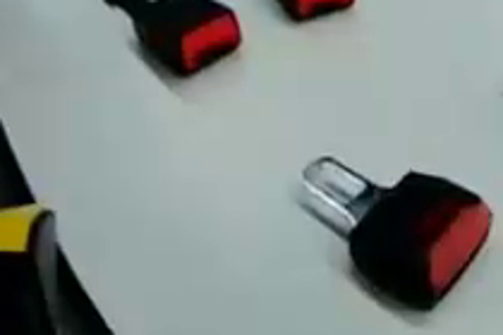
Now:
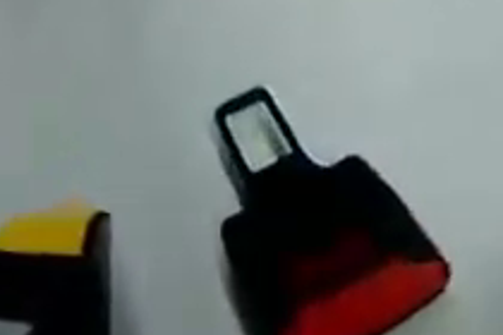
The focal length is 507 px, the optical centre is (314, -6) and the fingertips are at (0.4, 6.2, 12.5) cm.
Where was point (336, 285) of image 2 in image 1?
[443, 229]
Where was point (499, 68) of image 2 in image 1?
[455, 115]
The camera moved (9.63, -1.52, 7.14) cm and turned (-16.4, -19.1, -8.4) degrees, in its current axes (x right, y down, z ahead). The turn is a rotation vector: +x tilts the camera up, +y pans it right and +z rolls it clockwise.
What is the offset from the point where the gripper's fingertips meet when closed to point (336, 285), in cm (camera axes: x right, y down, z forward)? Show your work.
In image 1: (443, 229)
Lens distortion: large, but it has little effect on this depth
With the camera's turn undone = (443, 229) rotated by (16.4, 19.1, 8.4) degrees = (595, 118)
Shift in x = 595 - 336 = 259 px
Pixels from centre = 595 - 314 = 281 px
Depth = (focal length * move right - pixels from centre * move ahead) / shift = (507 * 9.63 - 281 * 7.14) / 259 = (4882.41 - 2006.34) / 259 = 2876.07 / 259 = 11.1 cm
Right of the camera ~ 0.5 cm
Down from the camera ~ 7.3 cm
Offset = (right, down, depth) - fingertips = (0.5, 7.3, 11.1) - (0.4, 6.2, 12.5) = (0.1, 1.1, -1.4) cm
Between the fingers? maybe
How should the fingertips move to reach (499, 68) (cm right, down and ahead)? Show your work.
In image 1: (455, 115)
Lens distortion: large, but it has little effect on this depth
With the camera's turn undone = (455, 115) rotated by (16.4, 19.1, 8.4) degrees = (643, 9)
Shift in x = 643 - 499 = 144 px
Pixels from centre = 643 - 314 = 329 px
Depth = (focal length * move right - pixels from centre * move ahead) / shift = (507 * 9.63 - 329 * 7.14) / 144 = (4882.41 - 2349.06) / 144 = 2533.35 / 144 = 17.6 cm
Right of the camera ~ 6.8 cm
Down from the camera ~ 2.7 cm
Offset = (right, down, depth) - fingertips = (6.8, 2.7, 17.6) - (0.4, 6.2, 12.5) = (6.4, -3.5, 5.1) cm
Between the fingers? no
